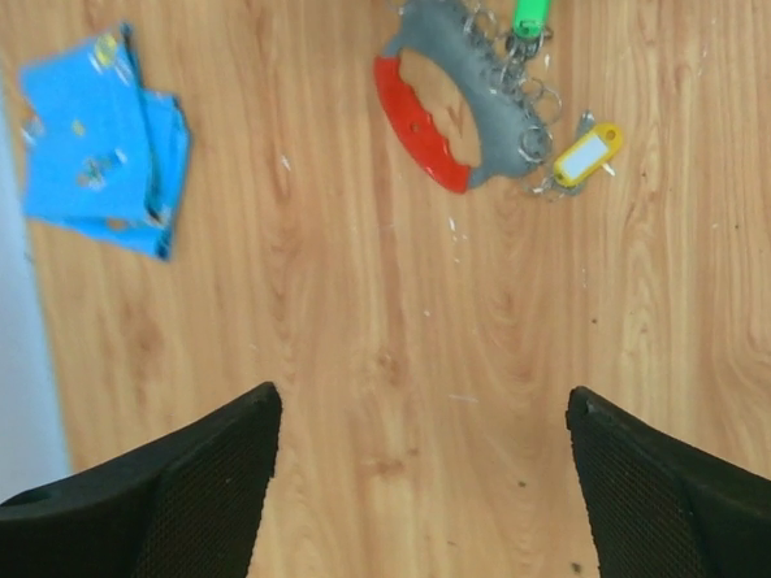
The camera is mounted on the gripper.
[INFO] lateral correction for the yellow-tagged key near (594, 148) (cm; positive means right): 10.7
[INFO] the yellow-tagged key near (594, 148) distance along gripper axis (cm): 23.5
